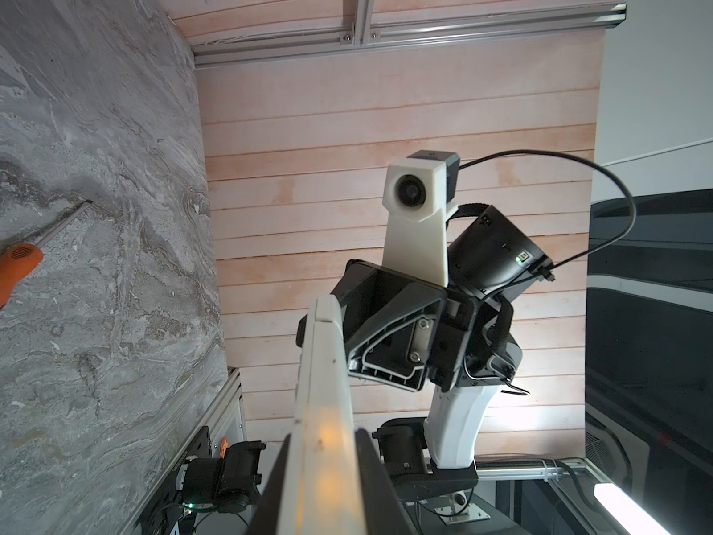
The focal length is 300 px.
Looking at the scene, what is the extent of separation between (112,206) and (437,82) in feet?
2.349

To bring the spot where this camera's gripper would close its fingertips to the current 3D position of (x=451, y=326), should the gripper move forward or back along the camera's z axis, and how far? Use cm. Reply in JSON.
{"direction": "forward", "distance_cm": 12.1}

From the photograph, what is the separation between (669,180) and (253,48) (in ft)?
7.543

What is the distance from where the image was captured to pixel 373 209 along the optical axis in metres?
0.771

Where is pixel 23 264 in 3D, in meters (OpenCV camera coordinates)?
(-0.284, -0.003, 0.226)

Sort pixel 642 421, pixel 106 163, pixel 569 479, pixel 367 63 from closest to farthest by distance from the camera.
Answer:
1. pixel 106 163
2. pixel 367 63
3. pixel 569 479
4. pixel 642 421

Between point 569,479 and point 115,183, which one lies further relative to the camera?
point 569,479

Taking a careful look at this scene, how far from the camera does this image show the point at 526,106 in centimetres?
76.6

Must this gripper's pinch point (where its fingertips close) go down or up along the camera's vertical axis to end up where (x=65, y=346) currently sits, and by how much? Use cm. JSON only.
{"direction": "down", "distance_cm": 2.3}

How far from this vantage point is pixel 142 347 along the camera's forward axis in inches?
15.71

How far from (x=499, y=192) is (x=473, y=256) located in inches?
23.58

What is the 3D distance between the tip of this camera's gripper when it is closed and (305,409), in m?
0.025

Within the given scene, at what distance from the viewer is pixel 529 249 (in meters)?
0.257

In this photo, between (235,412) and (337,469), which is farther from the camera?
(235,412)

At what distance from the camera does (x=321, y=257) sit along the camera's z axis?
776 mm

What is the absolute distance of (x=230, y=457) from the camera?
47.0cm

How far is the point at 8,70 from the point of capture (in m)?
0.244

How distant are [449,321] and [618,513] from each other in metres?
0.827

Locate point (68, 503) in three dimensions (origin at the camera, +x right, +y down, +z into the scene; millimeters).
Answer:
(-294, 225, 268)

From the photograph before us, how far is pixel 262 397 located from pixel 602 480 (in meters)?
0.872

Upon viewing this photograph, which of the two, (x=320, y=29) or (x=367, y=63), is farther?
(x=367, y=63)

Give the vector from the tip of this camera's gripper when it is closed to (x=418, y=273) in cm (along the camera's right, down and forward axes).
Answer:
(5.5, -4.9, 13.1)

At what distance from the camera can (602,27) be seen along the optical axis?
75.3 cm

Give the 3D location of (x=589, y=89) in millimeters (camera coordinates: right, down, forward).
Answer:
(534, -383, 770)

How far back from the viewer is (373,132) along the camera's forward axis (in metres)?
0.747

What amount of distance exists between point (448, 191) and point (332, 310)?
115mm

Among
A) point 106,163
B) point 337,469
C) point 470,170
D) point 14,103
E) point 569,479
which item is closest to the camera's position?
point 337,469
